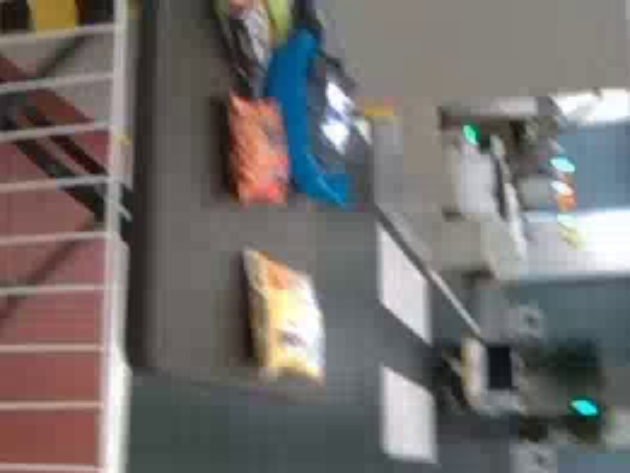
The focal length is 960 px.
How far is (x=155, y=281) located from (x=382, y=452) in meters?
4.878

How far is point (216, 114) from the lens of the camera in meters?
1.394

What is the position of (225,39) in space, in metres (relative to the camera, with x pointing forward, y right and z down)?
(1.439, -0.137, -0.303)

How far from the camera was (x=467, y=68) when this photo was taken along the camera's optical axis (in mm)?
2208

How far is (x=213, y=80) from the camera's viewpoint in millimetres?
1392

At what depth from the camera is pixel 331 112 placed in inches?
69.13

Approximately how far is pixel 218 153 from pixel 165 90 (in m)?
0.171

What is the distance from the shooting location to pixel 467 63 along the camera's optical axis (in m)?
2.178

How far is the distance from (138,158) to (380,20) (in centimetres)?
92.9

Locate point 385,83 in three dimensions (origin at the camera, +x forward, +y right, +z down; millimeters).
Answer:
(2298, 170, -376)

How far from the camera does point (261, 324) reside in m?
1.442

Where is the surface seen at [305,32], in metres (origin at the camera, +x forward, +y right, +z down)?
(1.645, -0.017, -0.359)

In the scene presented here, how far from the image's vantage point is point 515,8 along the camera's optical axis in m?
1.911

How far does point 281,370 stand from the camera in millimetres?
1494

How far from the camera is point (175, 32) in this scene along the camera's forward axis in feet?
4.187
